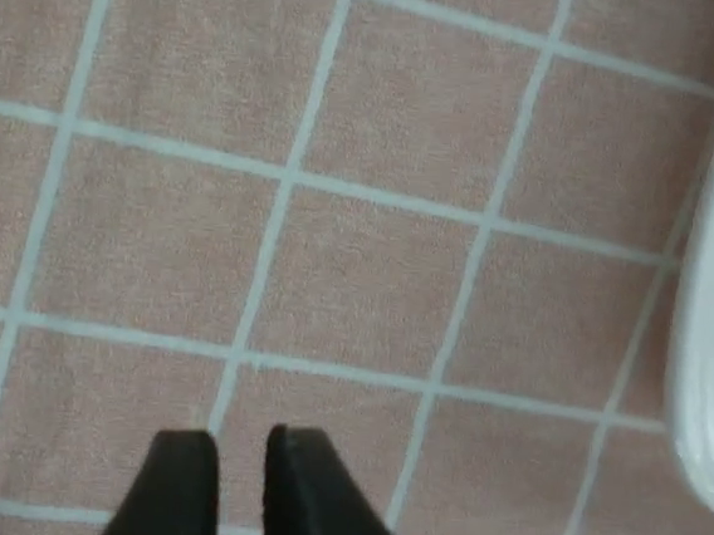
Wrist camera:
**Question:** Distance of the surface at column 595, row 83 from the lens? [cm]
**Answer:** About 25.4 cm.

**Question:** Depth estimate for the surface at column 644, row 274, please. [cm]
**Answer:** About 27.2 cm.

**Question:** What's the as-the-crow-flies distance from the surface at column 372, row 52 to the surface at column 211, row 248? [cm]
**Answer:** About 5.1 cm.

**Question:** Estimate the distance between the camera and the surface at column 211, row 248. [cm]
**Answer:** About 22.8 cm.

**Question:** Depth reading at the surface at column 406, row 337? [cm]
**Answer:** About 25.1 cm.

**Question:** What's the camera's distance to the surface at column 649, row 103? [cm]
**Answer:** About 26.0 cm.

